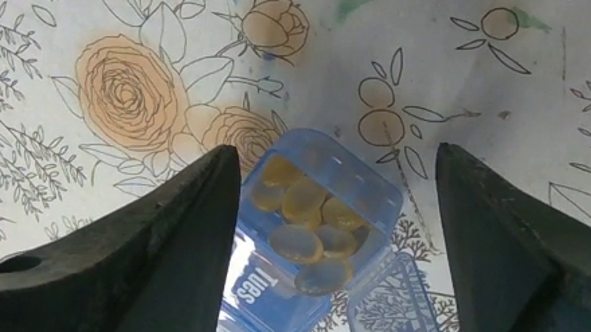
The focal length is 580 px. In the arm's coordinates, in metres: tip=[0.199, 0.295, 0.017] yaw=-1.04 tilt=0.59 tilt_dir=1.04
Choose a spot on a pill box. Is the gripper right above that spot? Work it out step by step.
Pill box: at (320, 204)
Going straight down, the gripper lands at: (336, 158)
Offset right in the picture ≈ -0.001 m
Offset up in the picture ≈ -0.008 m
Picture right, in the arm's axes = (cos(yaw), sin(yaw)) = (cos(-1.04), sin(-1.04)) = (0.506, -0.862)
Picture up, in the arm's axes = (-sin(yaw), cos(yaw)) = (0.862, 0.506)
Move = offset right × picture right + offset up × picture up = -0.001 × (0.506, -0.862) + (-0.008) × (0.862, 0.506) = (-0.007, -0.003) m
Target = tip + move = (0.199, 0.295) + (-0.007, -0.003) = (0.192, 0.292) m
Distance to move = √((-0.007)² + (-0.003)²) = 0.008 m
Lined up (within 0.02 m)? 0.008 < 0.02, so yes
